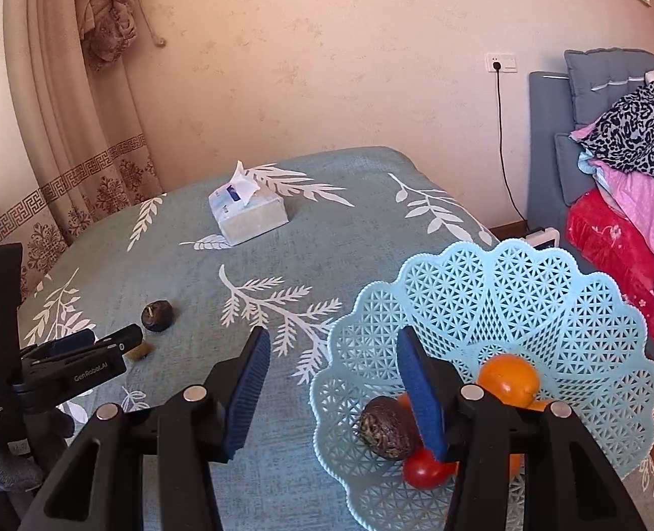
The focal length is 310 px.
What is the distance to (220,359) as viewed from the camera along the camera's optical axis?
0.26 m

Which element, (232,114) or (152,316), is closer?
(152,316)

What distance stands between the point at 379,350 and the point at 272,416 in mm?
92

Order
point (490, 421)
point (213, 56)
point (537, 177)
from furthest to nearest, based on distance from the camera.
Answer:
point (537, 177)
point (213, 56)
point (490, 421)

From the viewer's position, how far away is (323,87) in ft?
3.37

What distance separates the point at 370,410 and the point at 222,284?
24.7cm

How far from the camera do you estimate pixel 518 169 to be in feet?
4.18

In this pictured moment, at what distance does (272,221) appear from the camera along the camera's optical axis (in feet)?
1.38

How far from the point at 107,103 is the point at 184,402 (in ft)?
4.21

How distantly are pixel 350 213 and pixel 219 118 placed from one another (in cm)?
90.1

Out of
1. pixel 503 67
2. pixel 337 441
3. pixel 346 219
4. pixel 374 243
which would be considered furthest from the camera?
pixel 503 67

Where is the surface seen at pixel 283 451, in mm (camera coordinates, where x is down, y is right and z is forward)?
(127, -30, 183)

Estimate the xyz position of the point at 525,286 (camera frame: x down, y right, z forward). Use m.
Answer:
(0.017, 0.151, 0.202)

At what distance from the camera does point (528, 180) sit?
1.30m

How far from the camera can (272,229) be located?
42.7cm

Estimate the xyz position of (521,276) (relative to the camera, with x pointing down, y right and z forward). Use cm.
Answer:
(0.9, 14.8, 20.4)

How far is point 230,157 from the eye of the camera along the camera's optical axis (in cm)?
112.4

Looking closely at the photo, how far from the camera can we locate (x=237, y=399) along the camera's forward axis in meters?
0.08

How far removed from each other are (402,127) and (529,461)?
1.26 m

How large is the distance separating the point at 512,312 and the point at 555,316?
0.04 metres

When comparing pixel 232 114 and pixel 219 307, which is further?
pixel 232 114

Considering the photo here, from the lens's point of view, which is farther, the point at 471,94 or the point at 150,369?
the point at 471,94

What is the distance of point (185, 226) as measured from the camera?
1.616 ft
